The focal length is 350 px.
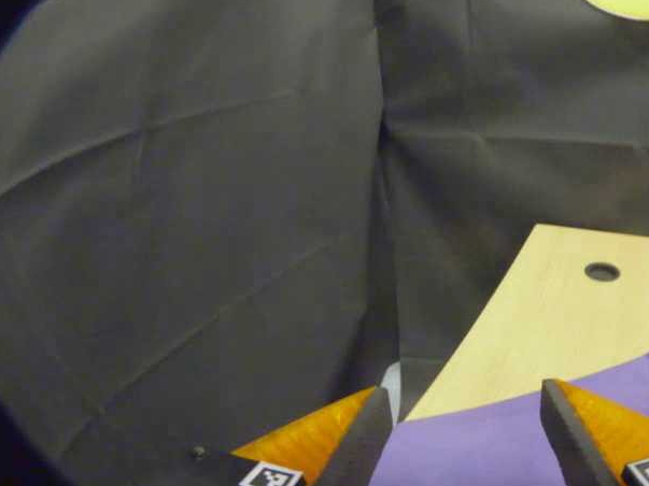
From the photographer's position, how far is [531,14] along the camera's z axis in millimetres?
486

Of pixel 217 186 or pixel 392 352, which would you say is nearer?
pixel 217 186

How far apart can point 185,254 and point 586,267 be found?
74.0cm

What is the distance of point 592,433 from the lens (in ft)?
0.226

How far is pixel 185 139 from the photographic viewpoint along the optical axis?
63.3 centimetres

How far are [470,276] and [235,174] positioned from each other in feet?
2.199

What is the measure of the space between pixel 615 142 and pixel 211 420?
43.30 inches

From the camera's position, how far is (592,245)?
47.9 centimetres

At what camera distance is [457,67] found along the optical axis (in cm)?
67.3

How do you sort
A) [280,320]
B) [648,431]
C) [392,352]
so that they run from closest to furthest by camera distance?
[648,431] → [280,320] → [392,352]

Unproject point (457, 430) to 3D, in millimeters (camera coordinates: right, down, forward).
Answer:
(107, 206, 266)

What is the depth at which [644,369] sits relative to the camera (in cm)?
22.2

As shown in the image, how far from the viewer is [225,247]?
722mm

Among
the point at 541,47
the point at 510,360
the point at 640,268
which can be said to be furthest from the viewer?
the point at 541,47

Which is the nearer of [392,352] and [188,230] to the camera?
[188,230]

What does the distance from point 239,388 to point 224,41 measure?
2.814ft

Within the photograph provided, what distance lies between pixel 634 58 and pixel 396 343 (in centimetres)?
118.8

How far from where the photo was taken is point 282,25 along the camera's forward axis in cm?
67.4

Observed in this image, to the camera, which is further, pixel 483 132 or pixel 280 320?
pixel 280 320

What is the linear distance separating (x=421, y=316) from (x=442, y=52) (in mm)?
907

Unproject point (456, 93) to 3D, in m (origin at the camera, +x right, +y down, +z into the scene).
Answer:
(0.285, -0.409, 0.701)

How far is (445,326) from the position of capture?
1029mm

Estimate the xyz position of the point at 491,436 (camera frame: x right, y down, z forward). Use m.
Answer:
(0.132, 0.208, 0.245)
